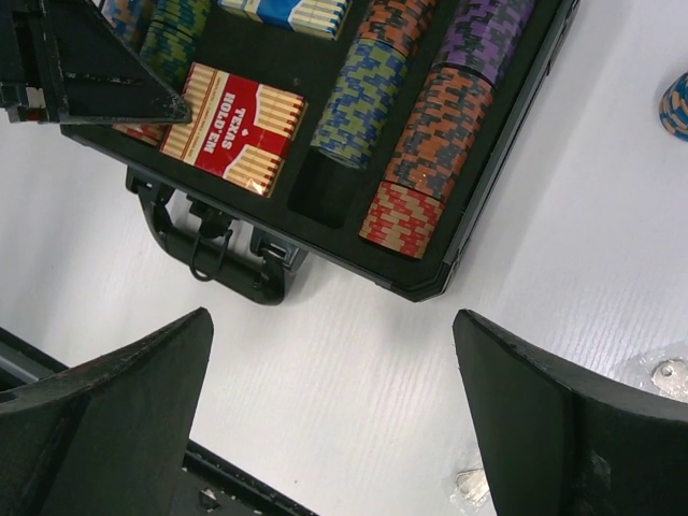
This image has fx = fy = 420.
Depth to the surface at column 493, row 474, please. [centimeters] Roughly is fine.
Answer: 11
Depth to the surface at column 296, row 388, please. [centimeters] Roughly is fine.
Answer: 31
Depth to the surface at column 36, row 246, please. [centimeters] Roughly is fine.
Answer: 41
